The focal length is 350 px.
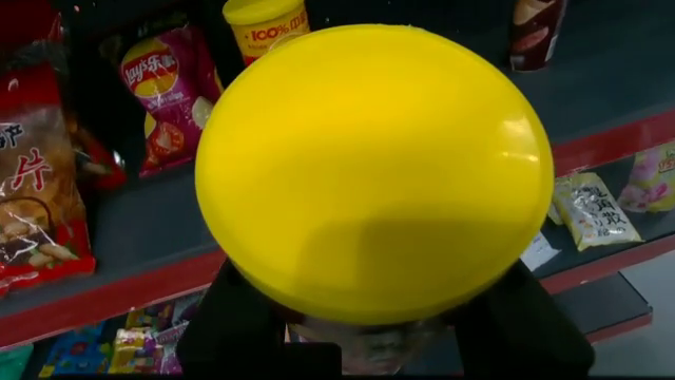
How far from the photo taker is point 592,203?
0.776 m

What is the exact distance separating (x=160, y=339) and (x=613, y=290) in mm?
1271

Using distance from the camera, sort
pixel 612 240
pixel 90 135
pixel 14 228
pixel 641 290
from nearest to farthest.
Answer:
pixel 14 228
pixel 90 135
pixel 612 240
pixel 641 290

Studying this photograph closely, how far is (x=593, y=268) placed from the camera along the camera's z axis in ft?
2.361

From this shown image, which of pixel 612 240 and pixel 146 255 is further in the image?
pixel 612 240

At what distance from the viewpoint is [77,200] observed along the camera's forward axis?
16.37 inches

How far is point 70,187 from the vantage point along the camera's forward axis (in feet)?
1.338

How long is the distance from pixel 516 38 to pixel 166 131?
491mm

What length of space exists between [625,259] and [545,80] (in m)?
0.512

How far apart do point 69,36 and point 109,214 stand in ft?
0.822

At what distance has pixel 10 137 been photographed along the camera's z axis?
0.395m

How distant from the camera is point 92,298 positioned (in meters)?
0.367

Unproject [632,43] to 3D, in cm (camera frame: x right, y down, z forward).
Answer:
(41.6, -21.9, 48.5)

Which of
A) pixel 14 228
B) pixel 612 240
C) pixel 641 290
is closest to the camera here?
pixel 14 228

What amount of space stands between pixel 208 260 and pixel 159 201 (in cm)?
13.2

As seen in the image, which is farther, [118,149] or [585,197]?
[585,197]

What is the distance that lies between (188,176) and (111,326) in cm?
55.6

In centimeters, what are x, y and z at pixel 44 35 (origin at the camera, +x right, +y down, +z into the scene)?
(-38.6, -21.1, 43.9)

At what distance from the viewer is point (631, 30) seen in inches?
20.02

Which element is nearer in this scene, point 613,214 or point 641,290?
point 613,214

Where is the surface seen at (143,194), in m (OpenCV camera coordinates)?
(-0.263, -0.003, 0.454)

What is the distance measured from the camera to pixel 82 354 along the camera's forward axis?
0.754m

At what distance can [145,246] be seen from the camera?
38.9 cm
